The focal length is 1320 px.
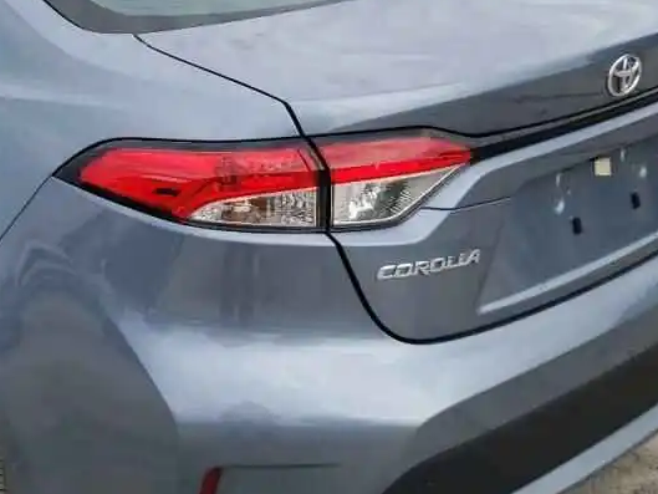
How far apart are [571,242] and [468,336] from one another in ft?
1.06

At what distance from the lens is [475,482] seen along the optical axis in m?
2.36

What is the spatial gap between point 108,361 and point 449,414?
0.58 meters

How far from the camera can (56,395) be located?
2.33 m

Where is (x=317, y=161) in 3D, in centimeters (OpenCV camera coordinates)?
(-2, -14, 217)

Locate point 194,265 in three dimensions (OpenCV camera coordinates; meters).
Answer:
(-0.22, 0.03, 2.19)

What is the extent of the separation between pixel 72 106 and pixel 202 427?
617 mm

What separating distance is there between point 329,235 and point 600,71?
671 millimetres

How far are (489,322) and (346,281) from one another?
0.99ft

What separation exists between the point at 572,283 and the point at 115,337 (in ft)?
2.83

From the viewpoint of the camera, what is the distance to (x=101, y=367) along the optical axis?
226cm

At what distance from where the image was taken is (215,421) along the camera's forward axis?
7.21 ft

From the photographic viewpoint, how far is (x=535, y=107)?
2396mm

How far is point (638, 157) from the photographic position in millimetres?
2682

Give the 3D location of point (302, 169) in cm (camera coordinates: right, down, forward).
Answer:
(-4, -13, 217)

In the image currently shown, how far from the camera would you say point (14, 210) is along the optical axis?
2345 mm

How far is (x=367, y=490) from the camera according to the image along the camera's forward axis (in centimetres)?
224

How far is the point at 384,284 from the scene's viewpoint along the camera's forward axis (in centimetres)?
223
